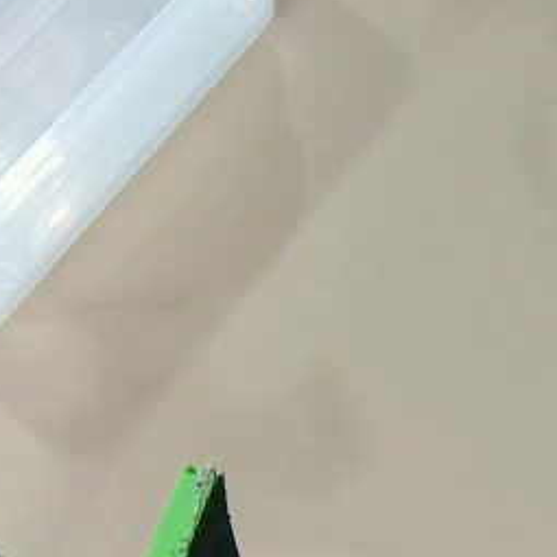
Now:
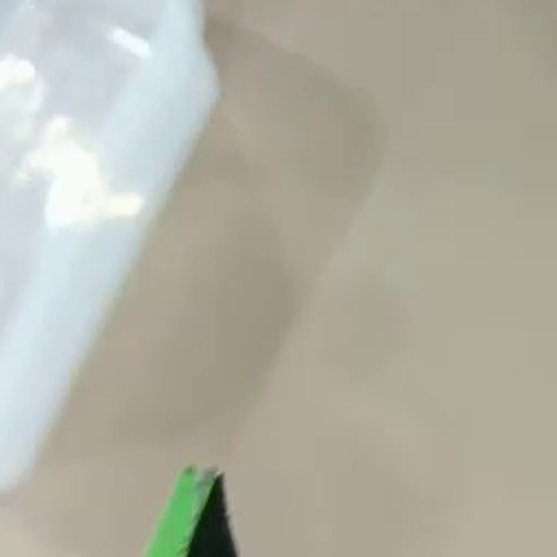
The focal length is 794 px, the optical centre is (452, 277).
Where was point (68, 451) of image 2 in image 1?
[51, 312]
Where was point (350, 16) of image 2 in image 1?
out of view
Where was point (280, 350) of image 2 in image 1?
[282, 244]
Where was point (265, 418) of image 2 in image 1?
[255, 304]
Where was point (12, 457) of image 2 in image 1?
out of view
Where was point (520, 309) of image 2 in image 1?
[513, 239]
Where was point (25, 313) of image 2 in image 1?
[70, 121]
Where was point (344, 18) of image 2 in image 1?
out of view
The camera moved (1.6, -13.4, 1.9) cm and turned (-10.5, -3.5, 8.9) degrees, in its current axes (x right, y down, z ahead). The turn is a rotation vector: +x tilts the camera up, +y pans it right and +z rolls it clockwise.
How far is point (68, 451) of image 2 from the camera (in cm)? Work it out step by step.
In image 1: (51, 312)
Lens distortion: too large to triangulate
Estimated depth ≈ 44.6 cm
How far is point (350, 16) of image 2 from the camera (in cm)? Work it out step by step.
In image 1: out of view, so can't triangulate
Estimated depth ≈ 46.6 cm
